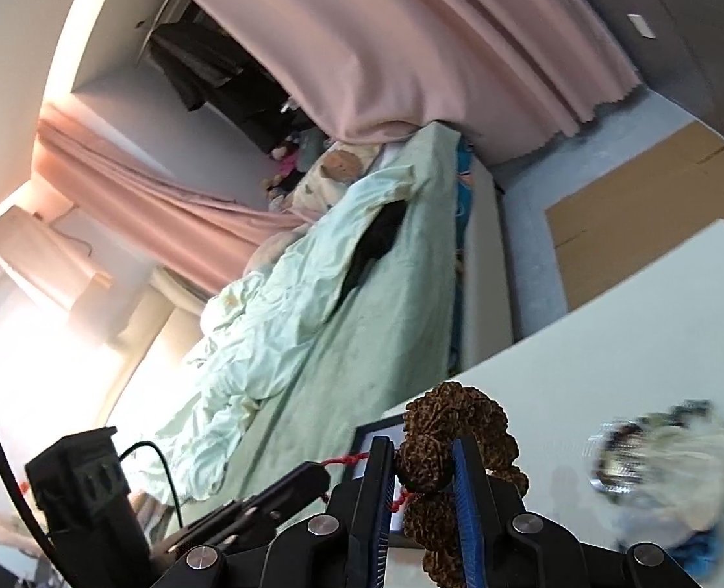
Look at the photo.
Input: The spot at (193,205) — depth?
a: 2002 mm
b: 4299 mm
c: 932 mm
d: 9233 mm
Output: a
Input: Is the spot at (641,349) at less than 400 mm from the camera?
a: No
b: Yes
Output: b
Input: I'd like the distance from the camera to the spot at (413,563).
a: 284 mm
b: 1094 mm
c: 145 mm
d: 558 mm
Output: a
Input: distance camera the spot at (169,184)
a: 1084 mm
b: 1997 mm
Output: b
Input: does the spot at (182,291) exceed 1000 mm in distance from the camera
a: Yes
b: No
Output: a
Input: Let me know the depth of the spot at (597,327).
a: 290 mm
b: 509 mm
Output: a
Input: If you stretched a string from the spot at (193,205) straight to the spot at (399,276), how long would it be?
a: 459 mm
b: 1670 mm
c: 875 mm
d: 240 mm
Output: b
